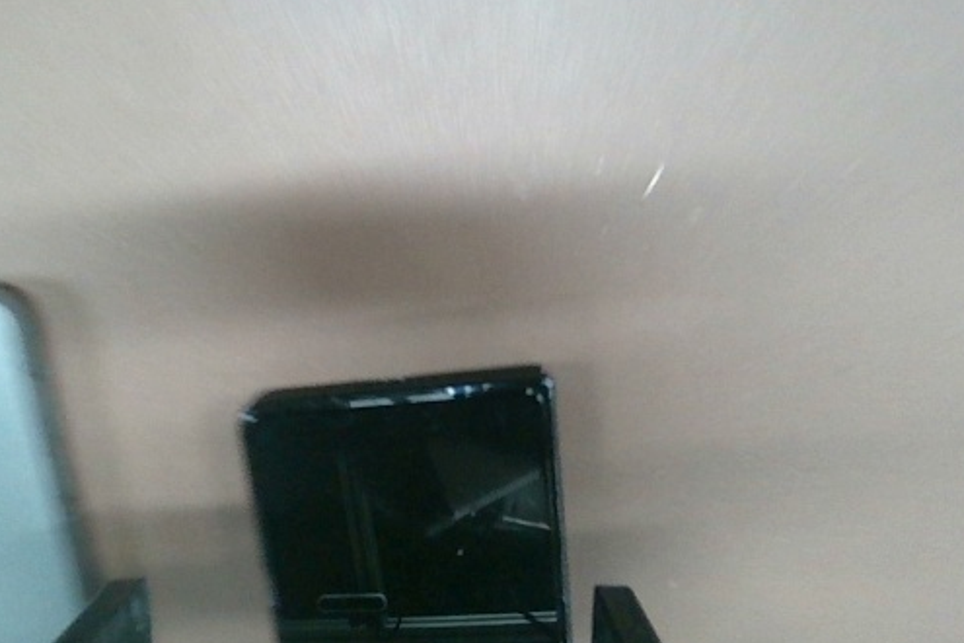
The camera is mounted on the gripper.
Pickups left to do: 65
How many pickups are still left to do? 65 pickups
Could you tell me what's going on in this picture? A glossy black, phone-like object lies on a pale brownish surface between two dark gripper tips, with part of a silvery, round-cornered object at the left edge.
How far is the fingertip position from the phone at (407, 569) in mm? Return JSON. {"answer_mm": 11}
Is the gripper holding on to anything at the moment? No, it doesn't appear to be
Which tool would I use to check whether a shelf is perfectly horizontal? A spirit level
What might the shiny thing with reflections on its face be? Possibly a black phone
